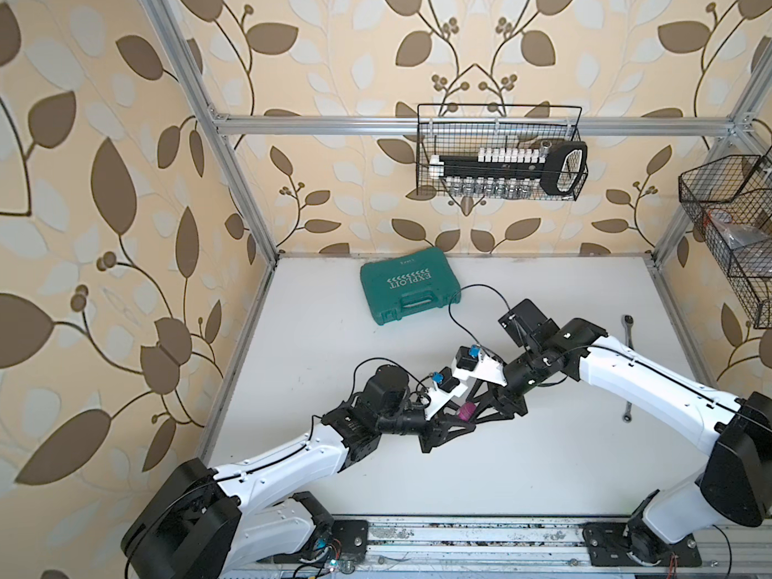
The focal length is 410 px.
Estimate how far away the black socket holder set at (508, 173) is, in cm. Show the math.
True size: about 11.5 cm
Edge pixels: (507, 147), (510, 199)
Size in the image = sqrt((510 - 507)^2 + (199 - 147)^2) = 52 px
Distance = focal length * true size / size in the image = 410 * 11.5 / 52 = 90.7 cm
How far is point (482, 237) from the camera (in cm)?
121.9
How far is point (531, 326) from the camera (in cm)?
64.3
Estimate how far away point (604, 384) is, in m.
0.549
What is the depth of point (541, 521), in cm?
77.0
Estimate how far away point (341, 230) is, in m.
1.199
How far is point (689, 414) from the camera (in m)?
0.461
